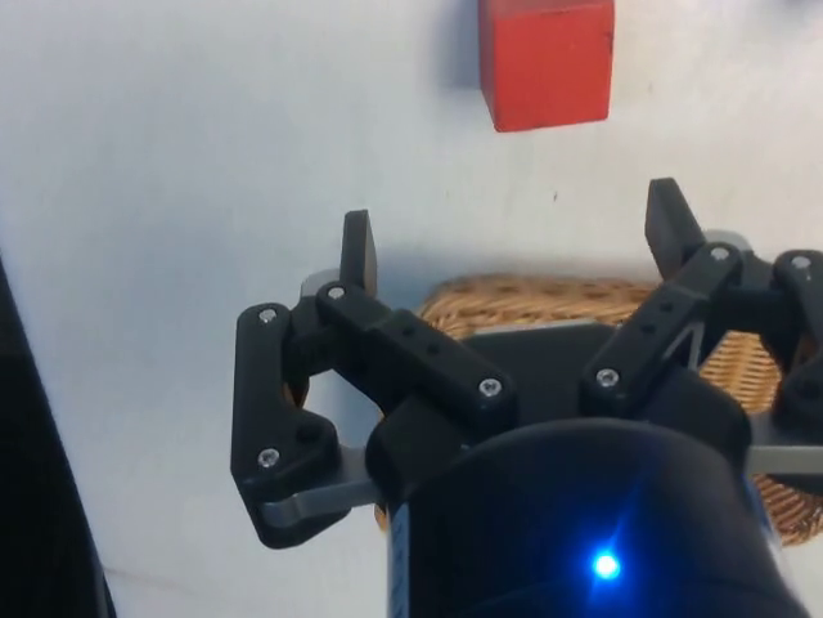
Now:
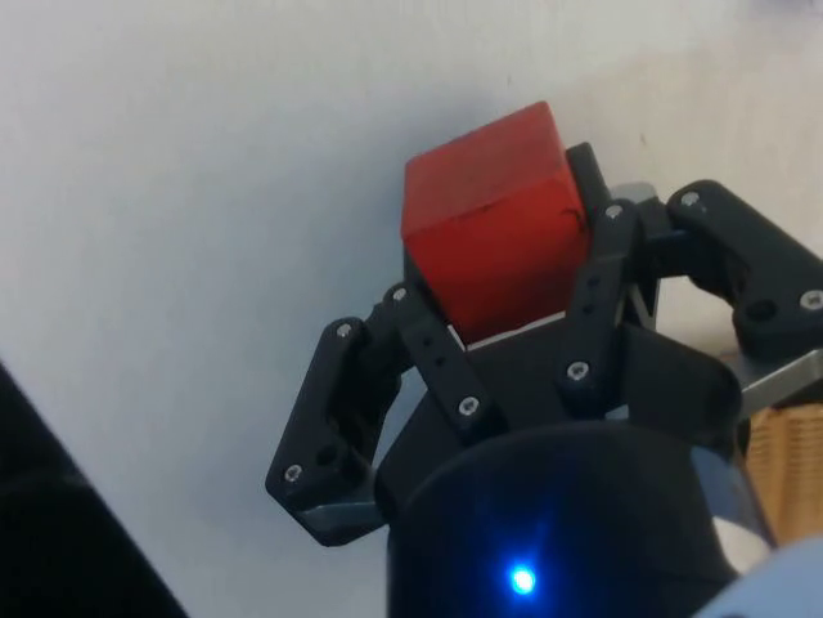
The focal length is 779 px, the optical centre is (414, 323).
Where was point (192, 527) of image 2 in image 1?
[115, 364]
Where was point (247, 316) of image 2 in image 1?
[259, 162]
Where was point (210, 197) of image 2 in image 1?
[269, 37]
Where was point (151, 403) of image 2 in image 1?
[123, 229]
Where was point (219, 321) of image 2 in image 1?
[229, 160]
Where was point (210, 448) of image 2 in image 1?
[167, 286]
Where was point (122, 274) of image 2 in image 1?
[148, 90]
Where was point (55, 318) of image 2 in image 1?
[54, 118]
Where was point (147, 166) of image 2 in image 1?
out of view
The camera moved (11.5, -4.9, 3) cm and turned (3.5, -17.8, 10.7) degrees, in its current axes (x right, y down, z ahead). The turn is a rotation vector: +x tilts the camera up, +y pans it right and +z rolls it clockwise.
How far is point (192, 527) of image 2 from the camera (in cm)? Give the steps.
Match in image 1: (115, 364)
Lens distortion: small
Corrected for the turn = (115, 364) rotated by (-3.5, 17.8, -10.7) degrees = (384, 438)
Parallax in x = 384 − 192 = 192 px
Pixels from centre = 384 − 414 = -30 px
Depth = (focal length × move right − pixels from centre × move ahead) ÷ parallax = (779 × 11.5 − (-30) × 3) ÷ 192 = (8958.5 − (-90)) ÷ 192 = 9048.5 ÷ 192 = 47.1 cm
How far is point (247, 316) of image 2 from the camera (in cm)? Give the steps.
Match in image 1: (259, 162)
Lens distortion: small
Corrected for the turn = (259, 162) rotated by (-3.5, 17.8, -10.7) degrees = (480, 222)
Parallax in x = 480 − 247 = 233 px
Pixels from centre = 480 − 414 = 66 px
Depth = (focal length × move right − pixels from centre × move ahead) ÷ parallax = (779 × 11.5 − 66 × 3) ÷ 233 = (8958.5 − 198) ÷ 233 = 8760.5 ÷ 233 = 37.6 cm
